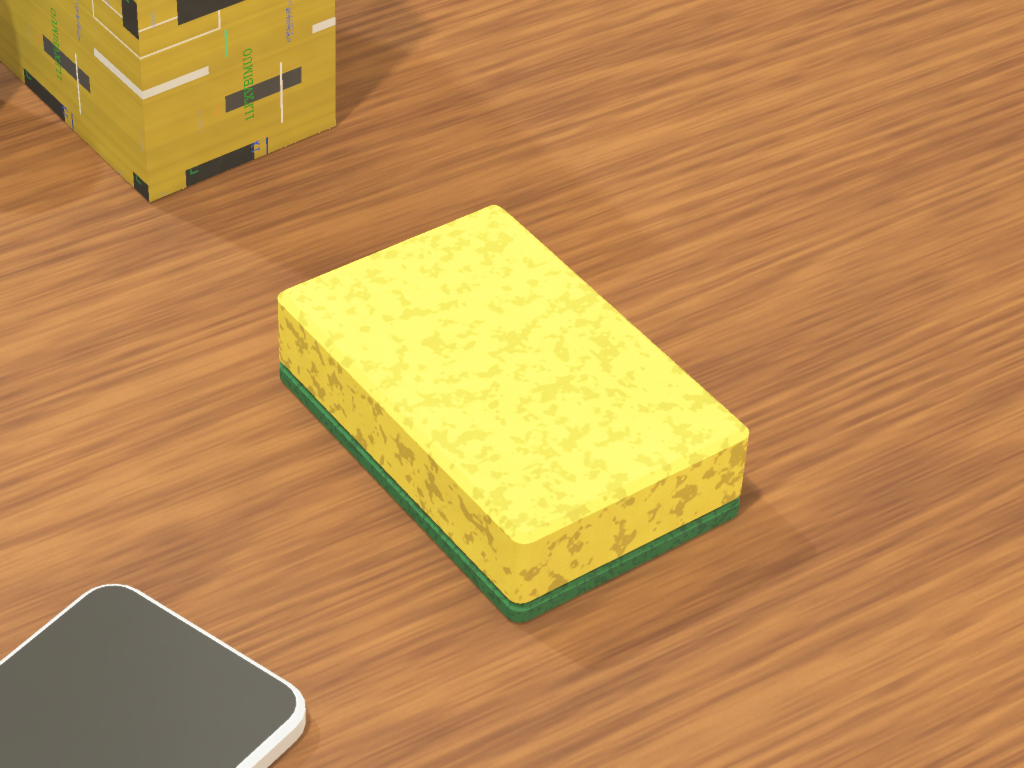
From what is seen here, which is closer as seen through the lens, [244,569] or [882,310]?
[244,569]

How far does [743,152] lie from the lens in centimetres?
82.2

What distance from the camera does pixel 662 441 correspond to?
0.679 m

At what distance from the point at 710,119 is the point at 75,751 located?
1.030 ft

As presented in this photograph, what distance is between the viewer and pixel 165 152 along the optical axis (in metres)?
0.784

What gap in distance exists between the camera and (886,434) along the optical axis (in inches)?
28.74

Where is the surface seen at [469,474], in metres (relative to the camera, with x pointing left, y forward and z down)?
(0.011, 0.667, 0.022)

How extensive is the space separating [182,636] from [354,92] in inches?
9.49

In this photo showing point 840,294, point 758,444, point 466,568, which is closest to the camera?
point 466,568

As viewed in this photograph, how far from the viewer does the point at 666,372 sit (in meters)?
0.698

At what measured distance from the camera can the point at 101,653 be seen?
25.52 inches

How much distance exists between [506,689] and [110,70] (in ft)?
0.770

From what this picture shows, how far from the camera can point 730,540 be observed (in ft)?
2.287

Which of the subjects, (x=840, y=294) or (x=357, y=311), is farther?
(x=840, y=294)

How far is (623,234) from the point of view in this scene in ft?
2.592

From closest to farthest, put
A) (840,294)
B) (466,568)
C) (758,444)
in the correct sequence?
(466,568) < (758,444) < (840,294)

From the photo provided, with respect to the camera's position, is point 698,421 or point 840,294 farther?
point 840,294

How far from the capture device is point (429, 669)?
0.660 metres

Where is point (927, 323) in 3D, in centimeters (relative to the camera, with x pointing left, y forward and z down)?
(-11.8, 76.5, -1.7)

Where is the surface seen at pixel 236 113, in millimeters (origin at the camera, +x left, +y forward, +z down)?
(81, 793, -80)

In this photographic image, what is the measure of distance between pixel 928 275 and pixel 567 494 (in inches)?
6.71

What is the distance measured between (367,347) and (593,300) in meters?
0.063

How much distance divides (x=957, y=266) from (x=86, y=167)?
0.260m
